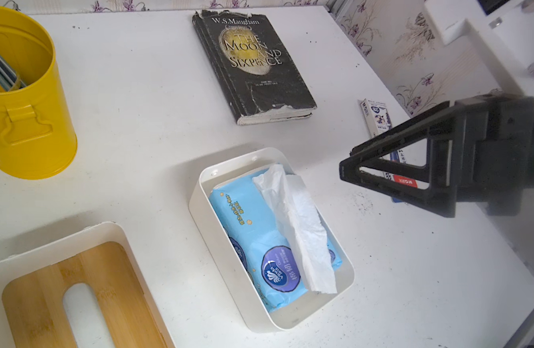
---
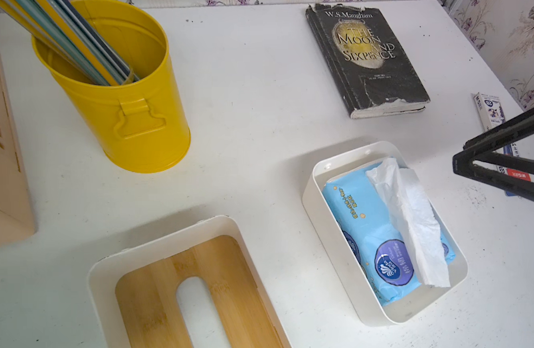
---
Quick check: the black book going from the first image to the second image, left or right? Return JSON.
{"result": "right"}
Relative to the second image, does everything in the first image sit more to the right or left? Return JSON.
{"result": "left"}
